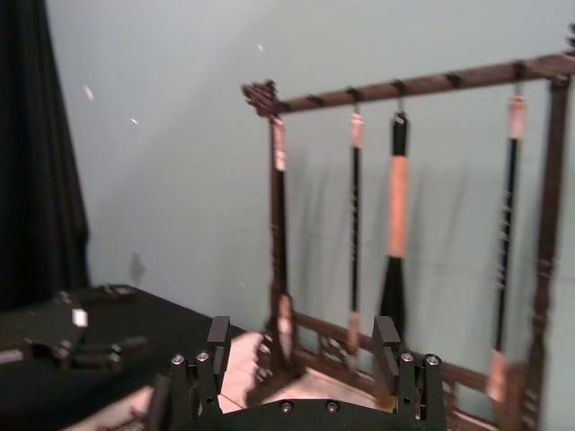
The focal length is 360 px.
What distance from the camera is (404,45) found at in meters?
0.39

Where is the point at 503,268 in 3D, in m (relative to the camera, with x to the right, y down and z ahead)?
(0.155, 0.038, 0.249)

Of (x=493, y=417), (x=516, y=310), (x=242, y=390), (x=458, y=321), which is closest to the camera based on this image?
(x=493, y=417)

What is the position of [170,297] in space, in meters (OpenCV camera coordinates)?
(-0.245, 0.175, 0.752)

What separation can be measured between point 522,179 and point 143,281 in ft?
2.46

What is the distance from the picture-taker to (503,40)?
33.5 centimetres

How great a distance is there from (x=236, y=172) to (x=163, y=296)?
0.36m

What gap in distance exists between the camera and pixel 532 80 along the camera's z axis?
0.748ft

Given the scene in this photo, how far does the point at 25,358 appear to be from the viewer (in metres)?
0.31

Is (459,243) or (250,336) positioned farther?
(250,336)

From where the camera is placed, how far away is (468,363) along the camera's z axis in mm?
393

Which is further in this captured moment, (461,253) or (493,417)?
(461,253)

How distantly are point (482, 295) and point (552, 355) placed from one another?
7.9 cm

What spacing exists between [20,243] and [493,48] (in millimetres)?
1023

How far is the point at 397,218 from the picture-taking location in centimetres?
29.0

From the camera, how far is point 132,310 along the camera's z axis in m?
0.70

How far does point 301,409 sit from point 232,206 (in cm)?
51.2

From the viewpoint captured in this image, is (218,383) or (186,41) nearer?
(218,383)

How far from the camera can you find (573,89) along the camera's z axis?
0.23 metres

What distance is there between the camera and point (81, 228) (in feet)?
2.96

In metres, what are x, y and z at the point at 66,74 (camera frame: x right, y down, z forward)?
(-0.553, -0.355, 0.883)

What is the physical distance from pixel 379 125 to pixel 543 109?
0.524 feet

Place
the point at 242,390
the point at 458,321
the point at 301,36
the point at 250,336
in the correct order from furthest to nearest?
1. the point at 250,336
2. the point at 301,36
3. the point at 242,390
4. the point at 458,321
